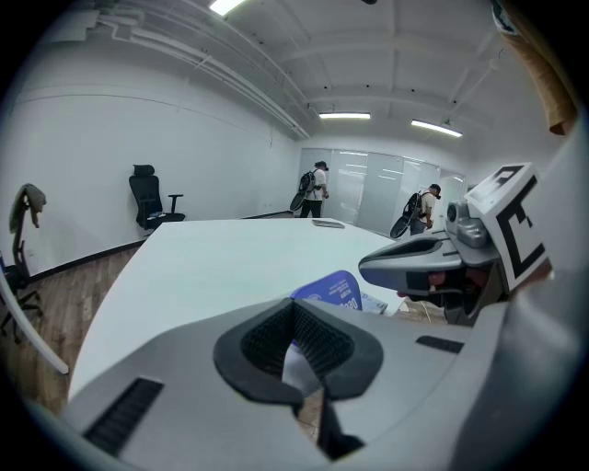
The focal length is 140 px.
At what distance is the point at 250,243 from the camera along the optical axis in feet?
1.15

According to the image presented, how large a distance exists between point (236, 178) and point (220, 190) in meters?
0.48

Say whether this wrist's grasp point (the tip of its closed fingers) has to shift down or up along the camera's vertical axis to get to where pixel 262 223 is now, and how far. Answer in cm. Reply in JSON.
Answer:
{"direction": "up", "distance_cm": 9.4}

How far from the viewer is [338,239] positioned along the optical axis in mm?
475

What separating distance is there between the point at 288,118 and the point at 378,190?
3.12 m

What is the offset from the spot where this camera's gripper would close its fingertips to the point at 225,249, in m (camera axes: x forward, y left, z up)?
(0.185, 0.159, 0.016)

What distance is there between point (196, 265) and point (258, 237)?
0.20 metres

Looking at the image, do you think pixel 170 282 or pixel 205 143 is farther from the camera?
pixel 205 143

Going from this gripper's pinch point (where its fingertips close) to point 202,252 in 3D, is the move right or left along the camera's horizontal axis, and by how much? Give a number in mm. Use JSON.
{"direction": "left", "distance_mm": 200}

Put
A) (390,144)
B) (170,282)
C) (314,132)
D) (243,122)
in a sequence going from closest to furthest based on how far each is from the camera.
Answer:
(170,282) < (243,122) < (390,144) < (314,132)

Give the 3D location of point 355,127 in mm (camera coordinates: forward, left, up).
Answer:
(3384, -1888, 3195)

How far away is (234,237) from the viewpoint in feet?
1.20

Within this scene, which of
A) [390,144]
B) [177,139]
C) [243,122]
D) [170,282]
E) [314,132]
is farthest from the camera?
[314,132]

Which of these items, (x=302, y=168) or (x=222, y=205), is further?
(x=302, y=168)

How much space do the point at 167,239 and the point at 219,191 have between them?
2.62 meters

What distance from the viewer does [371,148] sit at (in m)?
3.37

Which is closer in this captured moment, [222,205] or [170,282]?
[170,282]

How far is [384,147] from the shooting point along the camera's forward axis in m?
3.20

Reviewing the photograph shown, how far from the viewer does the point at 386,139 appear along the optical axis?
3104 mm

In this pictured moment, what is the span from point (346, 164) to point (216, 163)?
3506mm

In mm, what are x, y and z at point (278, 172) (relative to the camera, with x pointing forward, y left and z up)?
(3902, 431, 1798)

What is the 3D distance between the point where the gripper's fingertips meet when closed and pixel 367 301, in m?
0.12

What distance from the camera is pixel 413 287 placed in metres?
0.09

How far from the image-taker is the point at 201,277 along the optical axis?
192 millimetres

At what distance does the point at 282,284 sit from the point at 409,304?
5.506 ft

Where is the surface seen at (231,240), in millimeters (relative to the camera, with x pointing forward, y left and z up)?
(346, 161, -19)

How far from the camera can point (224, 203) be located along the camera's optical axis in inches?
105.39
